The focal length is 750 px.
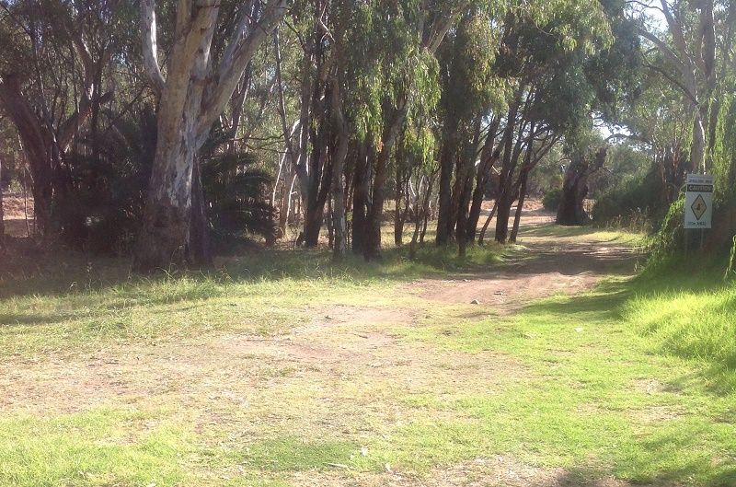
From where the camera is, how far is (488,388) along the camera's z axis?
7.04m

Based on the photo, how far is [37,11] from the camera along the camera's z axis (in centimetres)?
1989

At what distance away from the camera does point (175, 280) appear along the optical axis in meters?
14.1

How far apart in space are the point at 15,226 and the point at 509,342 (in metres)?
34.4

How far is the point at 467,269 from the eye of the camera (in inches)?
817

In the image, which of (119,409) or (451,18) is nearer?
(119,409)

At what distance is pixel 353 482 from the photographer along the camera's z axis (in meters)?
4.83

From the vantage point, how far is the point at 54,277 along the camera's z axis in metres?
15.5

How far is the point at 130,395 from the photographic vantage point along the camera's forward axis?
262 inches

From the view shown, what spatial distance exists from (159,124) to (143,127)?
16.8ft

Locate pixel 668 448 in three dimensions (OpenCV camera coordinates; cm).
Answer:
(212, 145, 532)

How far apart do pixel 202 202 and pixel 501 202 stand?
48.3ft

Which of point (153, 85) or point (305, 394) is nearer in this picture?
point (305, 394)

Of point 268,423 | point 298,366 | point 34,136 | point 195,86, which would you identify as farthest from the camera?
point 34,136

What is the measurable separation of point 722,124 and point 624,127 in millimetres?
24990

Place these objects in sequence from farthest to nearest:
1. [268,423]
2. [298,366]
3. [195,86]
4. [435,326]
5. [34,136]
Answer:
[34,136] → [195,86] → [435,326] → [298,366] → [268,423]

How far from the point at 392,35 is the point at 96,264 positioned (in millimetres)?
8972

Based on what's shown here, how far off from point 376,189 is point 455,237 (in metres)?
8.29

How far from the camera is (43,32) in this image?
67.1ft

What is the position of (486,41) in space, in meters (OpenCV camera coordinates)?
(2.91, -4.96, 18.53)

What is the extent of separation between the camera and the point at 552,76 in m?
22.1

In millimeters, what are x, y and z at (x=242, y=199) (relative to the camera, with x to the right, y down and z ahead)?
(-3503, -1232, 21016)

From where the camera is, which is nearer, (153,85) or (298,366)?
(298,366)
